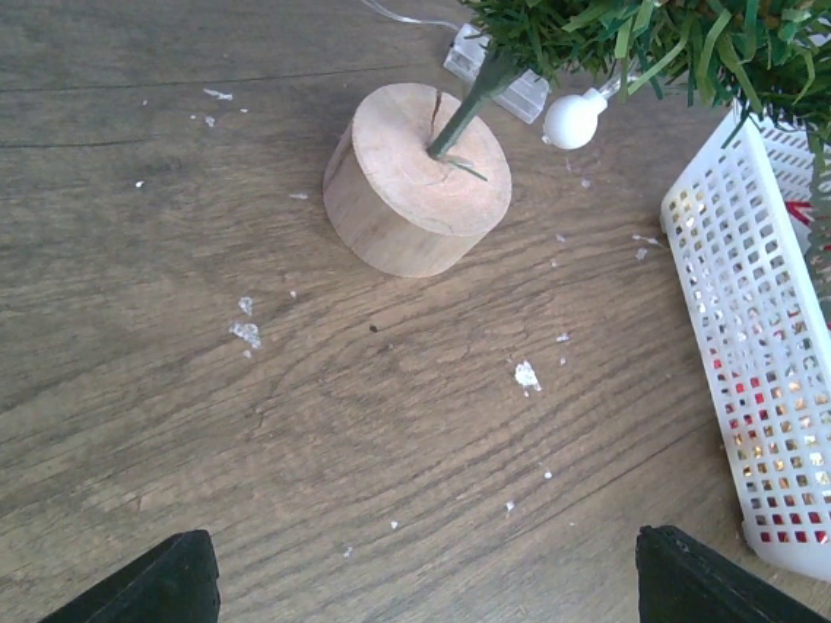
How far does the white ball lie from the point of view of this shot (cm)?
16.7
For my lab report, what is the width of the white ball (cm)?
1.5
